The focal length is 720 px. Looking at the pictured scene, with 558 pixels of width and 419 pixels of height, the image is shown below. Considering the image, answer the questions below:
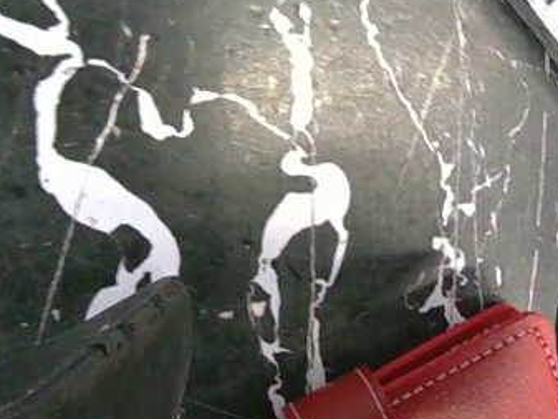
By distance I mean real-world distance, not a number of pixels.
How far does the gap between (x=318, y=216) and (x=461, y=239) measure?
36mm

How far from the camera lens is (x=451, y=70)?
0.163m

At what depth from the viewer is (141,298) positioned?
13.4cm

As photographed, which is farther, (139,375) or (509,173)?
(509,173)

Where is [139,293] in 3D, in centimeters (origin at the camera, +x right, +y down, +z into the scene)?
(-2.5, 1.5, 13.6)

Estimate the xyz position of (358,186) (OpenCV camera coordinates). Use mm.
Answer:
(19, -5, 164)

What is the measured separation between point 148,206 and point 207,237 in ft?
0.047

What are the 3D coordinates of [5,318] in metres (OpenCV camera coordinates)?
(-0.056, 0.023, 0.157)

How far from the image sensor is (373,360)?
172 mm

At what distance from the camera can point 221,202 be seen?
160mm

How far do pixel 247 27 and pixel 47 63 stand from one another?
0.041 m

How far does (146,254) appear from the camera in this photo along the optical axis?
0.521 ft

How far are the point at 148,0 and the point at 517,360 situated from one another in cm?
11.1

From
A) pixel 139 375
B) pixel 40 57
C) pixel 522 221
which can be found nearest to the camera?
pixel 139 375

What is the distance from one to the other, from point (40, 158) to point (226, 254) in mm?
42

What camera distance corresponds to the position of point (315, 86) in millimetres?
159

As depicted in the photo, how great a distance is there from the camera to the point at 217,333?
164 mm

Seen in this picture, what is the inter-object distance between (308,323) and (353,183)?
0.034m

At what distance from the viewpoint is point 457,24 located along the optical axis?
0.530 ft

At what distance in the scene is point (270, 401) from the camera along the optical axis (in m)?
0.169

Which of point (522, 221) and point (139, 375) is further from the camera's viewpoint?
point (522, 221)

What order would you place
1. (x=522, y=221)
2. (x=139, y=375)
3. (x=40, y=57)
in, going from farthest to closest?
(x=522, y=221) > (x=40, y=57) > (x=139, y=375)

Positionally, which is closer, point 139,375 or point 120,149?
point 139,375
